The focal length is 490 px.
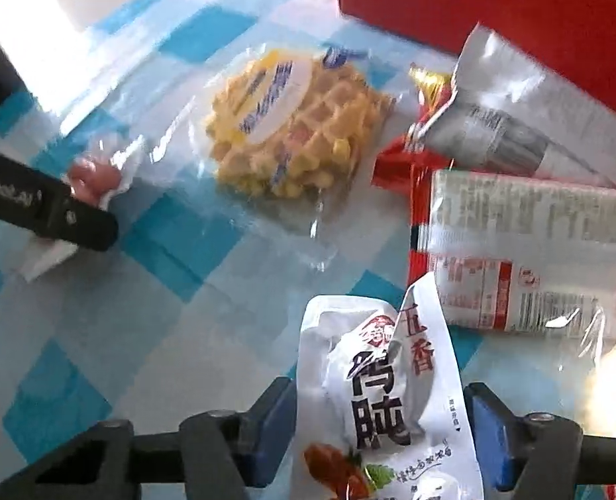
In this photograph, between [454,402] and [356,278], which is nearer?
[454,402]

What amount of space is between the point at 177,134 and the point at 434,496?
0.218m

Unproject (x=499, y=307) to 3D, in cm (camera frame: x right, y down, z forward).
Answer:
(6.9, 2.1, 16.9)

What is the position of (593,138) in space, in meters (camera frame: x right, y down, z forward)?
(0.115, -0.048, 0.175)

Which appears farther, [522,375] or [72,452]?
[522,375]

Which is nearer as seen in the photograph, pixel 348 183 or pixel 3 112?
pixel 348 183

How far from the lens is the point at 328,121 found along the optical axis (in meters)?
0.208

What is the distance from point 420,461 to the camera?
0.121 metres

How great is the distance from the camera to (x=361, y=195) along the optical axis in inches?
8.50

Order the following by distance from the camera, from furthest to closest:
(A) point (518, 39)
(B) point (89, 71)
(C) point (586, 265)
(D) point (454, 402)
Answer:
(B) point (89, 71) → (A) point (518, 39) → (C) point (586, 265) → (D) point (454, 402)

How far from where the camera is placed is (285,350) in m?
0.188

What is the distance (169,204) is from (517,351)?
17.1cm

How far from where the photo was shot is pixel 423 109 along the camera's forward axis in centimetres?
23.3

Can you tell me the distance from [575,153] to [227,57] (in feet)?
0.686

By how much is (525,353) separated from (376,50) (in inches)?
7.44

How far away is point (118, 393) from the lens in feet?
0.634

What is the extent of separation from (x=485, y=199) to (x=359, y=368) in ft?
0.260

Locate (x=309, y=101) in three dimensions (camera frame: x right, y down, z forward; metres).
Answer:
(0.000, -0.066, 0.214)

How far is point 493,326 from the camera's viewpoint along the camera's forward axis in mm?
170

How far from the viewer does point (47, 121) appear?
0.968ft

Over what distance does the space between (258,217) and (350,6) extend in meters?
0.151

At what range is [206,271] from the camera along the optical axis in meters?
0.212

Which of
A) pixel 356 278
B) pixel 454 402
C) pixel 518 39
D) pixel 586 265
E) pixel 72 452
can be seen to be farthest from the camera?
pixel 518 39
